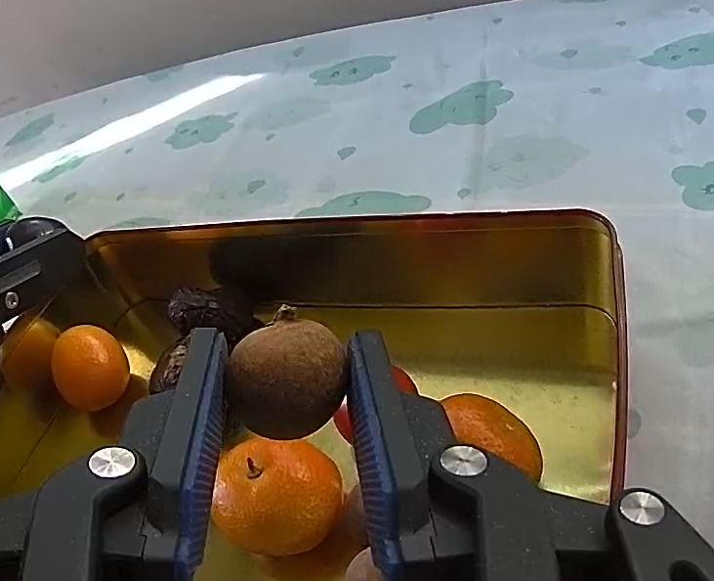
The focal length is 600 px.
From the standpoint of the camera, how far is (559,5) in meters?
0.410

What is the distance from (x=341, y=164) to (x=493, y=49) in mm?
149

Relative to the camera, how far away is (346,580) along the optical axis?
0.524 feet

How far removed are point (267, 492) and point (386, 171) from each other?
205mm

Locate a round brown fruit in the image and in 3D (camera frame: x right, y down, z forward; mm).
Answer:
(287, 380), at (-12, 17, 110)

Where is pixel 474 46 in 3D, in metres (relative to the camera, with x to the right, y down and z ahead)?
(0.088, -0.171, 0.401)

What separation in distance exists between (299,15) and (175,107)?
0.219 meters

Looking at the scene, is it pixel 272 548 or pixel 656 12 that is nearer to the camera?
pixel 272 548

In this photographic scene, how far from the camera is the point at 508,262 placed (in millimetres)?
204

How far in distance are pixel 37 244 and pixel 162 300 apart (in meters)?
0.121

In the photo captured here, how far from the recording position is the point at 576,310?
0.211 m

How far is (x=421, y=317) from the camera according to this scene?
0.233 meters

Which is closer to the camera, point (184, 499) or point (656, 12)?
point (184, 499)

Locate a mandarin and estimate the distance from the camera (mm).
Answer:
(277, 495), 168 mm

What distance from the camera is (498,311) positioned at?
21.8 centimetres

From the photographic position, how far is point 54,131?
55.7 cm

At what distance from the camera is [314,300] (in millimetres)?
255

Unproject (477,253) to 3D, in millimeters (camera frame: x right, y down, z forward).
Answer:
(42, -12, 207)

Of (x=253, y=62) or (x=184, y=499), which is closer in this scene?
(x=184, y=499)
